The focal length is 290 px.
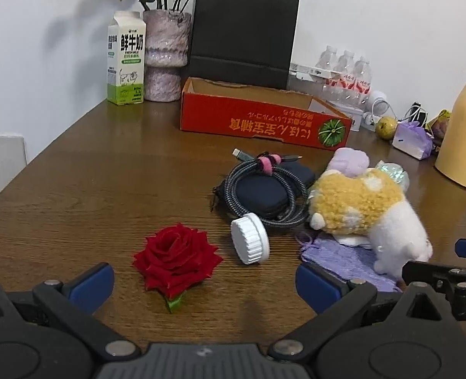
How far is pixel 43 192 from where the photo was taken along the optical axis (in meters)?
0.264

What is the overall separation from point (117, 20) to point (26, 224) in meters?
0.527

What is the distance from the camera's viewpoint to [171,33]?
0.592 meters

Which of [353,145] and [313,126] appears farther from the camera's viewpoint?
[353,145]

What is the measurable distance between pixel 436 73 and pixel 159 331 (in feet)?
3.852

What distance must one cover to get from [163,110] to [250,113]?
0.727 feet

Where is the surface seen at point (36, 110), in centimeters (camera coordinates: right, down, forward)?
(-62.3, -26.0, 73.2)

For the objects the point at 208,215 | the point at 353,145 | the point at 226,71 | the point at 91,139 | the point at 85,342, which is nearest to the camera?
the point at 85,342

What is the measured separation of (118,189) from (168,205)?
0.062 meters

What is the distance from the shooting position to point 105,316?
15.8cm

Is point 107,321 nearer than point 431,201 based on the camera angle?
Yes

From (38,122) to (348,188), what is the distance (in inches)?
35.98

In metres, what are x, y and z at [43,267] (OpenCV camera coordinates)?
(-0.144, 0.060, 0.178)

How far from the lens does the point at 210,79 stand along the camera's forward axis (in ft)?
2.193

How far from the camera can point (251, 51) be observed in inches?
25.43

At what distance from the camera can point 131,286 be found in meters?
0.185

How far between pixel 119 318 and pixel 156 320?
0.024 metres

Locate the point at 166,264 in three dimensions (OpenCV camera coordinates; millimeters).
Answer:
(-43, 49, 178)

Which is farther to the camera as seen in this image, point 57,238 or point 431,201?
point 431,201

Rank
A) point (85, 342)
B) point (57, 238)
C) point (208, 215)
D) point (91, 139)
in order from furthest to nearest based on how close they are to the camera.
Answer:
point (91, 139) > point (208, 215) > point (57, 238) > point (85, 342)

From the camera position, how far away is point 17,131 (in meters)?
0.750

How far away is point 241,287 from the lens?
0.205 metres

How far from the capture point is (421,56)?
779 mm
